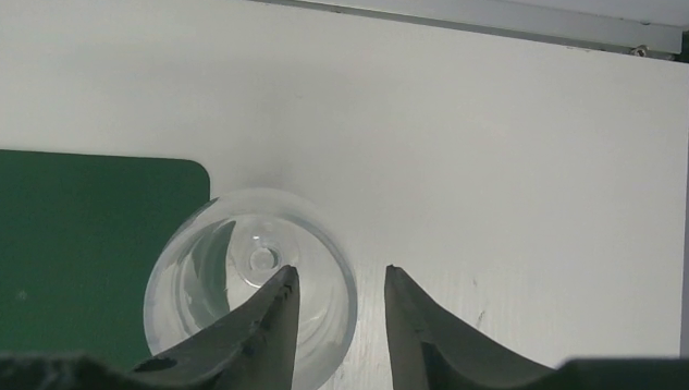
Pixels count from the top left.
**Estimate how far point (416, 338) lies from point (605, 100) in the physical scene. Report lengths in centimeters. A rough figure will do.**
About 34 centimeters

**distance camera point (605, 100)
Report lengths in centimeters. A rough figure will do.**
About 35 centimeters

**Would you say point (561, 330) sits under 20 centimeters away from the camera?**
No

